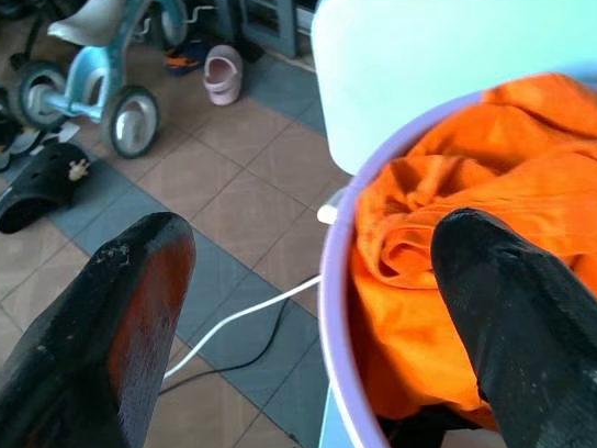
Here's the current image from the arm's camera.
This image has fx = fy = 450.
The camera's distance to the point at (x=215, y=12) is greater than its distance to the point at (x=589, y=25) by 85.5 centimetres.
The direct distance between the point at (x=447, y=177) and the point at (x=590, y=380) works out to 21.7 centimetres.
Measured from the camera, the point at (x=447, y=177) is 26.2 centimetres away.
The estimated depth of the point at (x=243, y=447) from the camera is 74.9 centimetres.
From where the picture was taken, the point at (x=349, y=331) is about 23.4 centimetres away.
